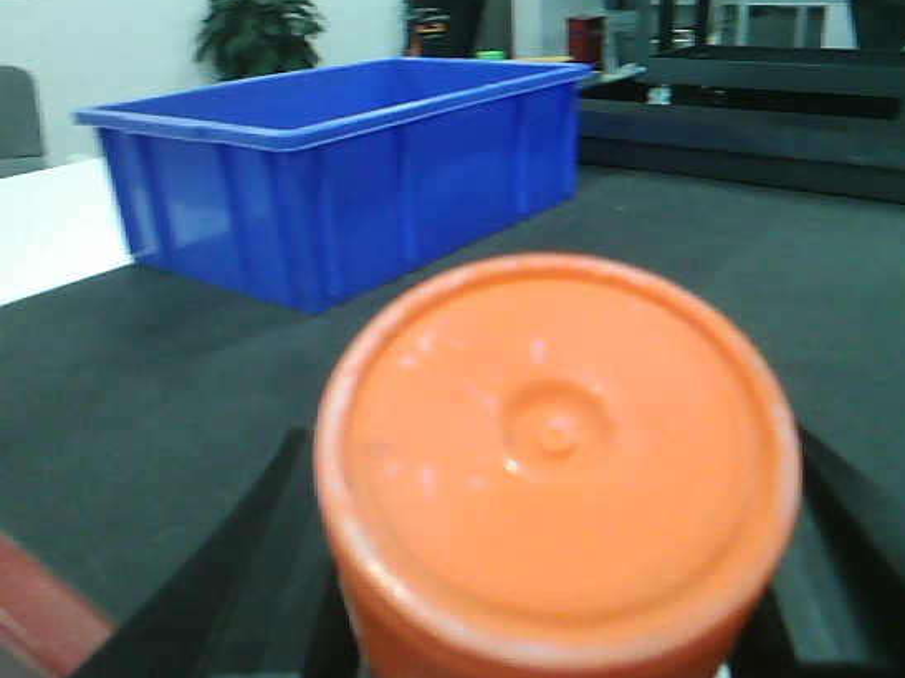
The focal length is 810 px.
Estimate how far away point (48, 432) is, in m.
0.578
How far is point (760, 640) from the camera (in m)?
0.085
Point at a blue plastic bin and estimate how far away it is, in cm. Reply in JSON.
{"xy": [295, 189], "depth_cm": 69.3}
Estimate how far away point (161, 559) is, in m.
0.442
